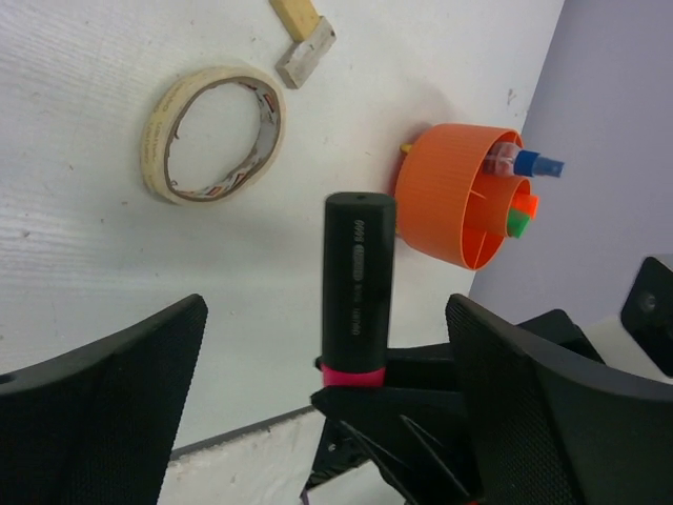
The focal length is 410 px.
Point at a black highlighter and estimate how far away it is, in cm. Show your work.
Position in the image: (359, 251)
Opposite edges: (323, 288), (391, 290)
Size in pixels = sqrt((391 - 323)^2 + (290 - 288)^2) = 68 px
Physical size ≈ 2.5 cm
Depth = focal length * physical size / size in pixels = 410 * 2.5 / 68 = 15.1 cm
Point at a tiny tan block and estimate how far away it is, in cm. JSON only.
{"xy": [300, 18], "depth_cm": 27.7}
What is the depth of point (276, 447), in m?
0.41
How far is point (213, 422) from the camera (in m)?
0.34
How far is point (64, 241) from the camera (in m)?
0.22
